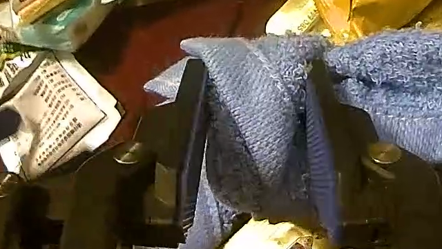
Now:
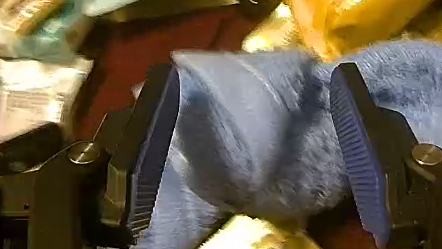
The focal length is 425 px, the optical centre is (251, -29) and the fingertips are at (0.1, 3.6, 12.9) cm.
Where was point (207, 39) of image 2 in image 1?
[228, 20]
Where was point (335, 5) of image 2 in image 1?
out of view
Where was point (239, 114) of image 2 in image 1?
[248, 107]
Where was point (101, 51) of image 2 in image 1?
[121, 38]
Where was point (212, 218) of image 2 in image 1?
[232, 213]
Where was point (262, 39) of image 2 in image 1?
[284, 20]
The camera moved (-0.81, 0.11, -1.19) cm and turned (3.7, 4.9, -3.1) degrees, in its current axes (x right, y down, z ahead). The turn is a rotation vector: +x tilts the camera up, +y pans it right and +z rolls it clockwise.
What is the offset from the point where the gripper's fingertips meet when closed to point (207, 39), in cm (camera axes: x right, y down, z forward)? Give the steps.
In image 1: (228, 20)
Lens distortion: small
With the camera's turn undone = (228, 20) rotated by (-3.7, -4.9, 3.1) degrees = (187, 46)
Parallax in x = 187 - 207 = -20 px
Pixels from centre = 187 - 251 = -64 px
Depth = (focal length * move right - pixels from centre * move ahead) / parallax = (425 * (-0.81) - (-64) * (-1.19)) / (-20) = (-344.25 - 76.16) / (-20) = -420.41 / (-20) = 21.0 cm
Right of the camera = (x - centre x) * depth / focal length = (207 - 251) * 21.0 / 425 = -2.2 cm
Down from the camera = (y - centre y) * depth / focal length = (39 - (-29)) * 21.0 / 425 = 3.4 cm
Offset = (right, down, depth) - fingertips = (-2.2, 3.4, 21.0) - (0.1, 3.6, 12.9) = (-2.3, -0.2, 8.1) cm
Between the fingers? no
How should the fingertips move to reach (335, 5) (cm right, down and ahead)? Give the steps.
In image 1: out of view, so can't triangulate
Estimated depth: about 15.6 cm
Right of the camera = (x - centre x) * depth / focal length = (335 - 251) * 15.6 / 425 = 3.1 cm
Down from the camera = (y - centre y) * depth / focal length = (5 - (-29)) * 15.6 / 425 = 1.2 cm
Offset = (right, down, depth) - fingertips = (3.1, 1.2, 15.6) - (0.1, 3.6, 12.9) = (3.0, -2.4, 2.7) cm
Between the fingers? no
